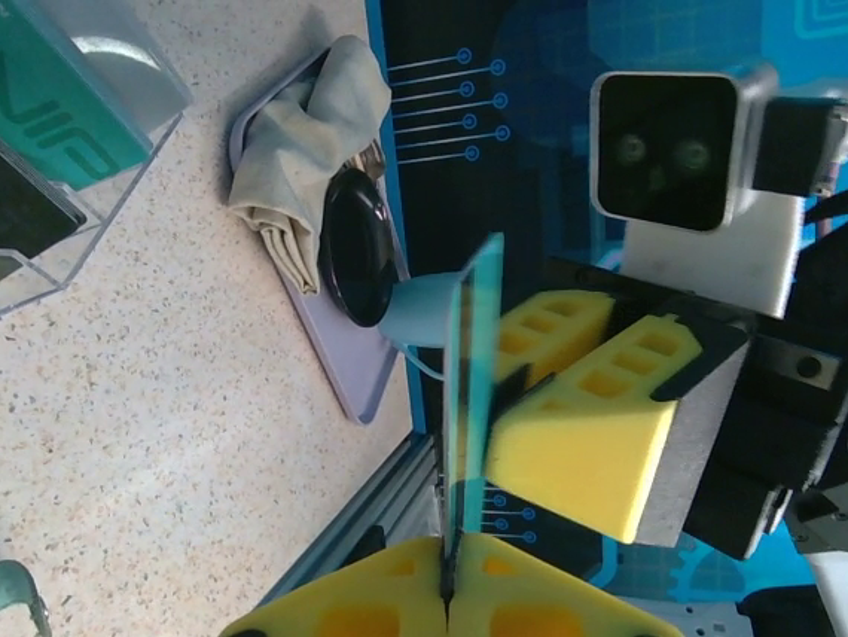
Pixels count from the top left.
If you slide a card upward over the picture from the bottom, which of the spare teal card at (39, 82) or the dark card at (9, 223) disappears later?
the spare teal card
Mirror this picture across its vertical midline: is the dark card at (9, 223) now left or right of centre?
right
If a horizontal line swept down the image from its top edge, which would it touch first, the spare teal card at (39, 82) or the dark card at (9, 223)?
the spare teal card
